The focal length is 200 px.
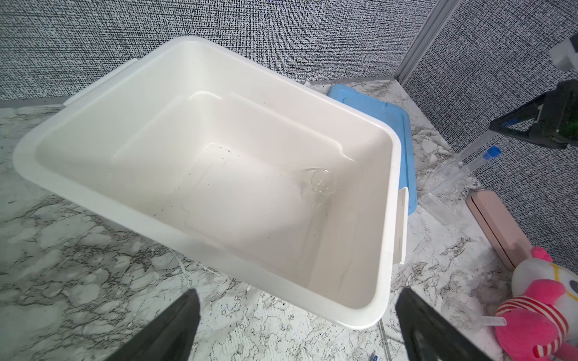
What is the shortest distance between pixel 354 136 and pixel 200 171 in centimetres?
27.3

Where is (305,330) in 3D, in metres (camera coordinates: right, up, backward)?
(0.012, -0.197, -0.293)

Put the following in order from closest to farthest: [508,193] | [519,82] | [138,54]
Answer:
[138,54], [519,82], [508,193]

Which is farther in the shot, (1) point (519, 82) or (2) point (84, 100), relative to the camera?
(1) point (519, 82)

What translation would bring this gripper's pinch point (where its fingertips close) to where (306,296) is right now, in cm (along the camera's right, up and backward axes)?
(0.7, -2.9, -6.1)

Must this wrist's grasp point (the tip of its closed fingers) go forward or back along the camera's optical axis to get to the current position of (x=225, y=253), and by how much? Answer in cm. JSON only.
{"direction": "forward", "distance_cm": 6.3}

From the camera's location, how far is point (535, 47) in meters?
0.449

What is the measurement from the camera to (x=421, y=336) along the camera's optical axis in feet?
0.248

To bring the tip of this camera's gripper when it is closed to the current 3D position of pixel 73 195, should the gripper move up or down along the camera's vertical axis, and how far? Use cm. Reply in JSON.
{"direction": "up", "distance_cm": 4.4}

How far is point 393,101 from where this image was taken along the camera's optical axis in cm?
62.0

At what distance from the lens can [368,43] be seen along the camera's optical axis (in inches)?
23.31

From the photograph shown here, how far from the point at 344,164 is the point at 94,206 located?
0.980 feet

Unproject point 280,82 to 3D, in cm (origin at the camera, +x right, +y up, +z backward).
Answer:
(-2.3, 13.0, -27.4)

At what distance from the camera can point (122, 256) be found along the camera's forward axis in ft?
0.937

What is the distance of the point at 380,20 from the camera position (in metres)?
0.551

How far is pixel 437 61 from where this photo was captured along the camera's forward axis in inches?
24.70

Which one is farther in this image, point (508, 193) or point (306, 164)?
point (508, 193)

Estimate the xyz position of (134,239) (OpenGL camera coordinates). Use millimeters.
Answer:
(-243, -75, -298)

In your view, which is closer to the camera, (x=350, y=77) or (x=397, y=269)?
(x=397, y=269)

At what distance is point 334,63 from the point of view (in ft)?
1.968

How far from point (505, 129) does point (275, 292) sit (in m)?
0.431

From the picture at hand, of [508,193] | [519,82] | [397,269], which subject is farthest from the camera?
[508,193]

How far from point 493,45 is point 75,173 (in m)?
0.836

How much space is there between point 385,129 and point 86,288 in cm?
43.8

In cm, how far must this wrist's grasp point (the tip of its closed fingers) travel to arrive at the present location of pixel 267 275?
6.8

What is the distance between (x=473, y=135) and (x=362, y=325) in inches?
26.45

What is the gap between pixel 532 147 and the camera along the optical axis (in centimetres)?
48.4
